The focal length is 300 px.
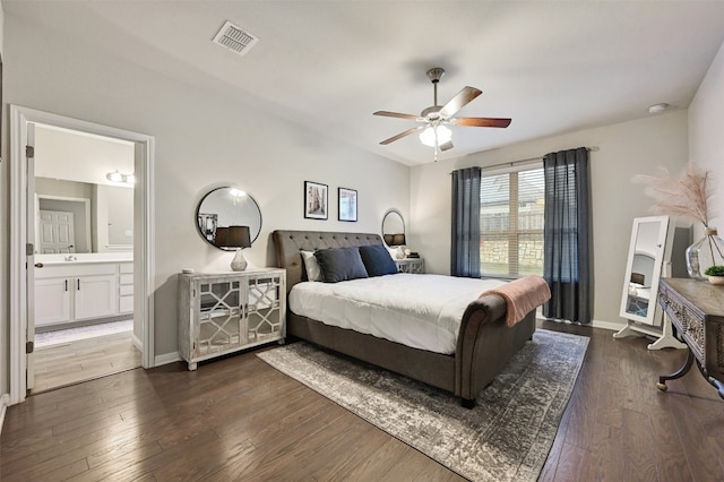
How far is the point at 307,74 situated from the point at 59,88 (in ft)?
6.35

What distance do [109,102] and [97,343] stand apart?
8.46 feet

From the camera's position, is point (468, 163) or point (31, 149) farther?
point (468, 163)

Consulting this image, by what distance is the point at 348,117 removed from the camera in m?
3.72

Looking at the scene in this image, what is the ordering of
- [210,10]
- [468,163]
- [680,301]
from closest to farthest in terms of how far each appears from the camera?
[680,301] → [210,10] → [468,163]

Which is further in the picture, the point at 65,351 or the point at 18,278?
the point at 65,351

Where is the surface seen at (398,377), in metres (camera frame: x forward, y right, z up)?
(2.52, 0.31, -1.15)

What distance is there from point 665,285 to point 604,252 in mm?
2274

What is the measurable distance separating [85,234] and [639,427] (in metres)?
6.46

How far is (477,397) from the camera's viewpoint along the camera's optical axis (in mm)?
2170

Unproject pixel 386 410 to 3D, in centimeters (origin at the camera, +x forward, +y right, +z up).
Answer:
(202, 17, -115)

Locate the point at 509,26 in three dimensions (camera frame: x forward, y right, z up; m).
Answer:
(2.13, 1.06, 1.53)

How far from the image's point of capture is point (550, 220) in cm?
427

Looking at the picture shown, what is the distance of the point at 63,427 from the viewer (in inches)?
72.2

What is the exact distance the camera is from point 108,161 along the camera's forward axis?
446 centimetres

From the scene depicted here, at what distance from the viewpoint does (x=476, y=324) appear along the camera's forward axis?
1.95 meters

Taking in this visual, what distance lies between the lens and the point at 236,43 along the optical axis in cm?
234

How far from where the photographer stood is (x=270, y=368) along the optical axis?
2.71 m

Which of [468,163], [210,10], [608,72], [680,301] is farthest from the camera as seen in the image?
[468,163]

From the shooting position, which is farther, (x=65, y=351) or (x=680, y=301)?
(x=65, y=351)

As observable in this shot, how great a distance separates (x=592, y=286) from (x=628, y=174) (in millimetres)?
1519

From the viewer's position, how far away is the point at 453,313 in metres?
2.09

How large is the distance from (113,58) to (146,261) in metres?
1.78
